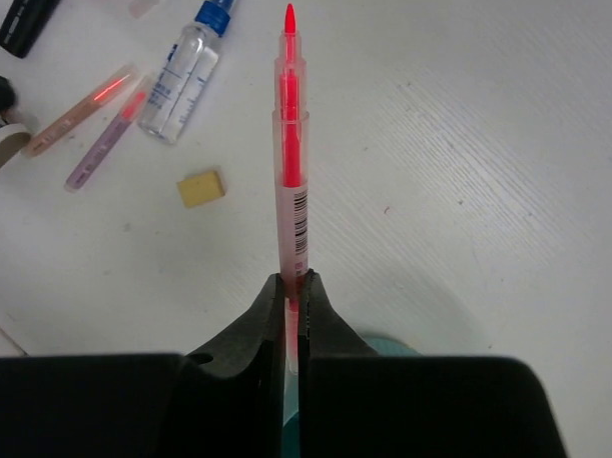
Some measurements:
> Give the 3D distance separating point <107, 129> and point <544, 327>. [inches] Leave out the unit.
15.5
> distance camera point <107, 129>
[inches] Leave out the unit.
12.7
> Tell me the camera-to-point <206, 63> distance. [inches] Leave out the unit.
11.9
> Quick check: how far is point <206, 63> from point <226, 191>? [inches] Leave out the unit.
3.9
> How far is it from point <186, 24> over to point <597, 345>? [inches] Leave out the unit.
16.7
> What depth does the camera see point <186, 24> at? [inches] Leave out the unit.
12.4
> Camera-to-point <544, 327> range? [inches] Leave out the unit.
12.6
